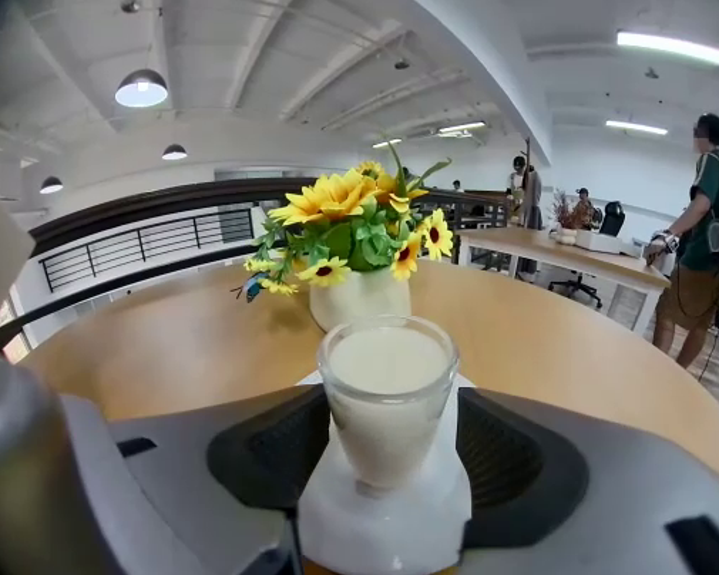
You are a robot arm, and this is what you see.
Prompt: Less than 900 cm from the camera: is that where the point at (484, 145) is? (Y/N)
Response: Y

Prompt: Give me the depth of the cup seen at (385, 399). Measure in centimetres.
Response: 6.0 cm

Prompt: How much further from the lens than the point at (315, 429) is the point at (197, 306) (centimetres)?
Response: 24.0 cm

